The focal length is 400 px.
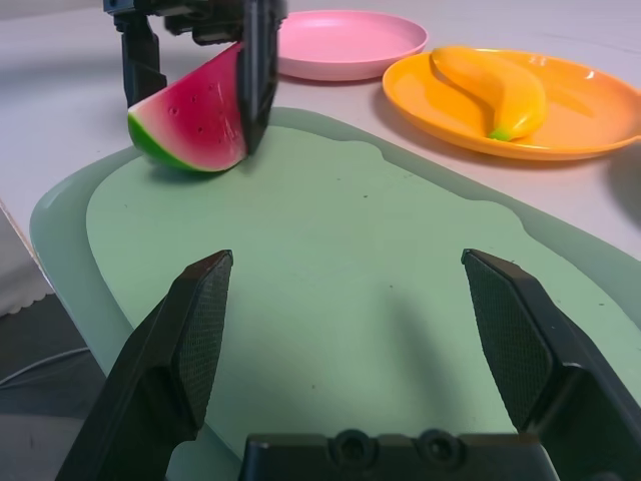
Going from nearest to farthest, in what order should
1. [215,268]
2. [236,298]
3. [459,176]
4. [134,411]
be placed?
1. [134,411]
2. [215,268]
3. [236,298]
4. [459,176]

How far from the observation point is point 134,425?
0.073m

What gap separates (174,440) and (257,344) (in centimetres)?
7.7

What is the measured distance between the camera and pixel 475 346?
162 mm

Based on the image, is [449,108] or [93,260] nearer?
[93,260]

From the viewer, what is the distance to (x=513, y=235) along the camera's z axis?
0.686 ft

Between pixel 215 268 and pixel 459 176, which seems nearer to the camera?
pixel 215 268

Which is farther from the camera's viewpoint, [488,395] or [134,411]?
[488,395]

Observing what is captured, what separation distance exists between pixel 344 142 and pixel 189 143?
4.19 inches

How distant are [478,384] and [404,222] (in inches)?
3.74

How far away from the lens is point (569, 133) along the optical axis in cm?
26.7

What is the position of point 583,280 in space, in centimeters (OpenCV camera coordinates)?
(12.7, 1.9, 18.4)

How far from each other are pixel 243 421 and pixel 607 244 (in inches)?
7.75

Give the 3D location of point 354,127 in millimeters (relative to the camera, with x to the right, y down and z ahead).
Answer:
(29, -85, 298)

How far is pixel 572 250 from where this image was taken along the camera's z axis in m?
0.199

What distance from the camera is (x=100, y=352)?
0.157 metres

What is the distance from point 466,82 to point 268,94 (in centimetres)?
17.9

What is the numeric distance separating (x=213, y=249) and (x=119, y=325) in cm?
5.6

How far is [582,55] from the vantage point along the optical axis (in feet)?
1.235

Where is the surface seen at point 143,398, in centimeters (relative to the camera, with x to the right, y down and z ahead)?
(-3.4, 3.1, 7.7)

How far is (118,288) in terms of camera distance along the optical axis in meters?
0.182

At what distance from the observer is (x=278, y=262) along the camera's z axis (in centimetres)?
19.7

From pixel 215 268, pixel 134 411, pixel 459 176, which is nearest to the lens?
pixel 134 411
